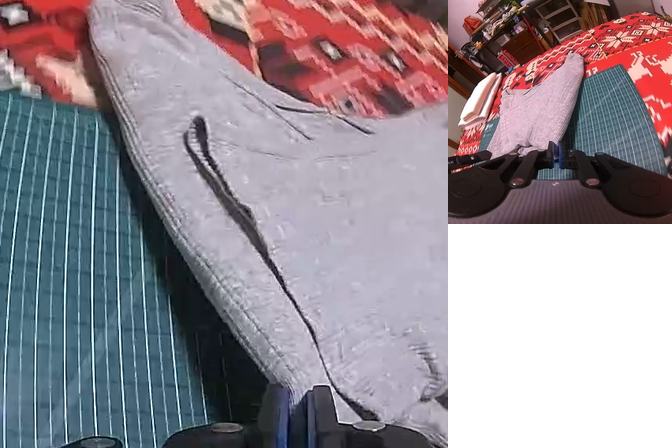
Work out how far the grey knit garment seen at (365,252) is from pixel (57,198).
a: 78 mm
b: 25 mm
c: 44 mm
d: 138 mm
=> d
Less than 200 mm between the lens and pixel (358,27)?
a: Yes
b: No
=> b
is pixel (74,102) nearer to camera compared to the red patterned cloth seen at (326,23)
a: No
b: Yes
=> b
Need depth of the grey knit garment seen at (365,252) from the camera.
a: 263 mm
b: 517 mm
=> a
Pick the nearer of pixel (57,198) and pixel (85,432).
a: pixel (85,432)
b: pixel (57,198)
=> a
What's the distance to pixel (209,417) from the camera position?
a: 351 mm
b: 112 mm
c: 199 mm
d: 622 mm
=> c
How far away does pixel (277,327) sit from the point where this was shot?
a: 323 mm
b: 202 mm
=> b
At what distance from the camera does pixel (106,361) appear?
a: 194 mm
b: 96 mm
=> a
